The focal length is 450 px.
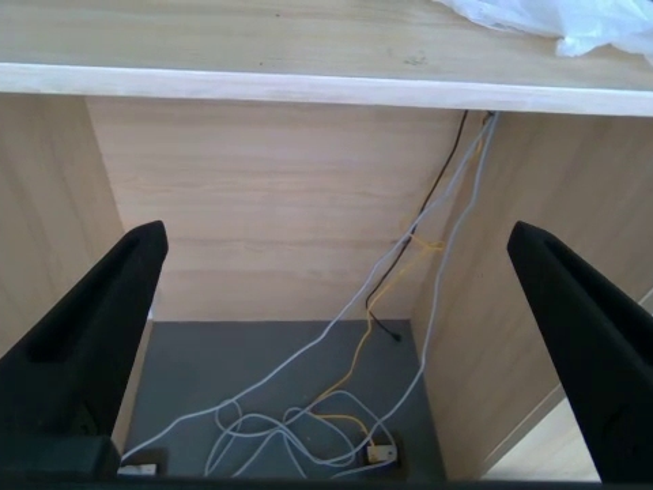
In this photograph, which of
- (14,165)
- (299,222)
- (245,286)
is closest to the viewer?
(14,165)

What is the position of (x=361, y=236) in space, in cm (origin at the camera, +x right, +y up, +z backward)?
(8.1, 2.0, -106.9)

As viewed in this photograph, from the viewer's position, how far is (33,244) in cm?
61.4

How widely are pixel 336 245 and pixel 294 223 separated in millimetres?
123

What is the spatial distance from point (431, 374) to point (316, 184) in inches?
22.34

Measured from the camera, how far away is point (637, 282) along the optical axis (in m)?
0.538

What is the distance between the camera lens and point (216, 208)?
975 millimetres

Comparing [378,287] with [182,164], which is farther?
[378,287]

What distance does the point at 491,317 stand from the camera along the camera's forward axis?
858 mm

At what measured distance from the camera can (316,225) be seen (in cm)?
103.3

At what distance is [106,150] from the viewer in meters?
0.848

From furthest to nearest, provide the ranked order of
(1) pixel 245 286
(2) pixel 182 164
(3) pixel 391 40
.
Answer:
(1) pixel 245 286, (2) pixel 182 164, (3) pixel 391 40

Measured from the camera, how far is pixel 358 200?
0.994m

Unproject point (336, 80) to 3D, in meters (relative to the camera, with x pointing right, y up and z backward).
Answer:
(0.006, 0.096, -0.268)

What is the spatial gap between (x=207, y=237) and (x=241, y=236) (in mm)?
78

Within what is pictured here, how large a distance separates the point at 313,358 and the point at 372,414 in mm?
206

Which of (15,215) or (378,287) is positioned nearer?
(15,215)

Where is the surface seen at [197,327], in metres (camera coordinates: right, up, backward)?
(-0.353, -0.227, -1.229)

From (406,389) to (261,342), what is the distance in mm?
399

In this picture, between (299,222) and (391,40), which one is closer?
(391,40)

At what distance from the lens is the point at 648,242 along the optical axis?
1.717ft

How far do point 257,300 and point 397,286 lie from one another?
0.371 metres

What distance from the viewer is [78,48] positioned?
0.888 feet
